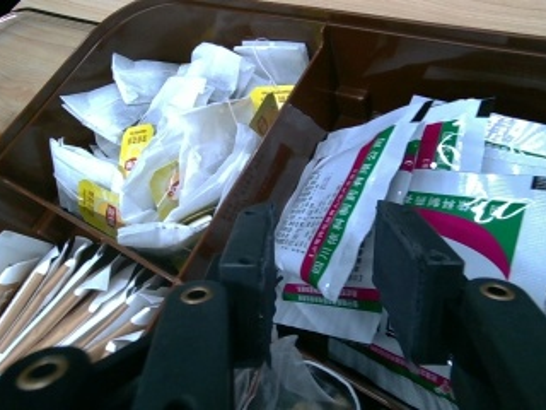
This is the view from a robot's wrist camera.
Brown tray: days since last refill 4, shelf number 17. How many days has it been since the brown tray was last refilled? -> It has been 4 days since the brown tray was last refilled.
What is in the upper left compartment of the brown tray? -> It holds a pile of white tea bags with yellow tags.
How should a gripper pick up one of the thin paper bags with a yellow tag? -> Pinch gently to avoid tearing it.
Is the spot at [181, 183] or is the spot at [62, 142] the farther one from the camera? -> the spot at [62, 142]
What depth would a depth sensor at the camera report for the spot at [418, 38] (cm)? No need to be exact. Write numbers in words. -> fourteen centimetres
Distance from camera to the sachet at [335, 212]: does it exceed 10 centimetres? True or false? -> true
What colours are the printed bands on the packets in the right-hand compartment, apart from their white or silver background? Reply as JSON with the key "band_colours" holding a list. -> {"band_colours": ["green", "magenta"]}
